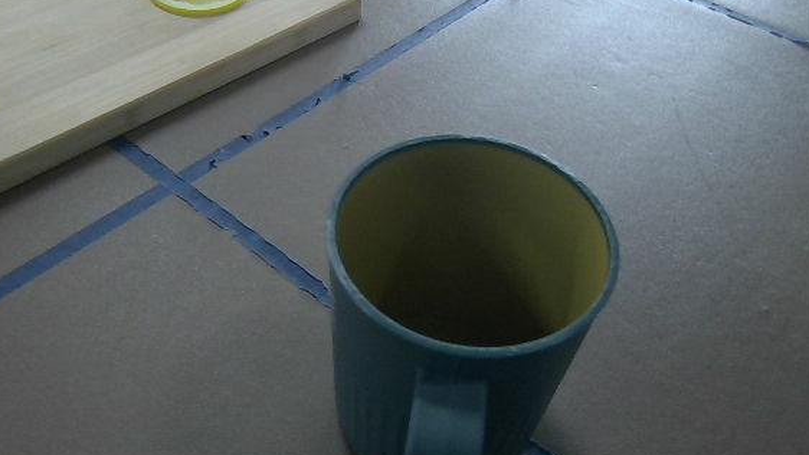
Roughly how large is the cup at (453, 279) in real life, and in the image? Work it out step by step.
True span ≈ 11.9 cm
Endpoints: (356, 453), (526, 149)
Apparent span = √((526 − 356)² + (453 − 149)²) = 348 px
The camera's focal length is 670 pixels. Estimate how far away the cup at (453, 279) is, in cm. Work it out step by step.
Distance = focal length × true span / apparent span = 670 × 11.9 / 348 = 22.9 cm
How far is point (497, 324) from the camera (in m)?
0.261
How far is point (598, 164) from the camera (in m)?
0.363
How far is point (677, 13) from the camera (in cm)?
48.9
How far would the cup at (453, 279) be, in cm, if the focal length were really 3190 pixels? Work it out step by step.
Distance = focal length × true span / apparent span = 3190 × 11.9 / 348 = 109.1 cm
